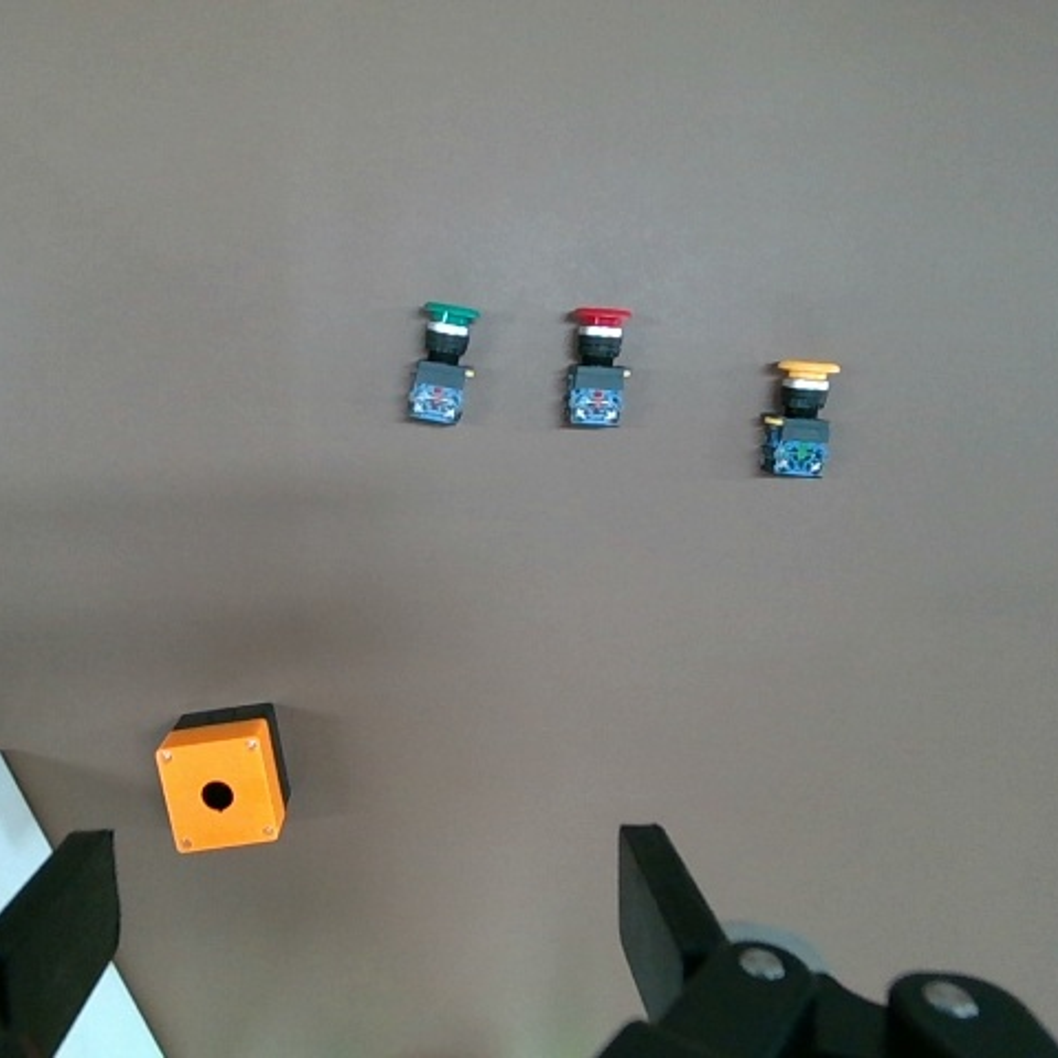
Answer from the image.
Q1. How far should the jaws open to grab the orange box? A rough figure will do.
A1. 3 inches

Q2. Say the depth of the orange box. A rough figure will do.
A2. 23 inches

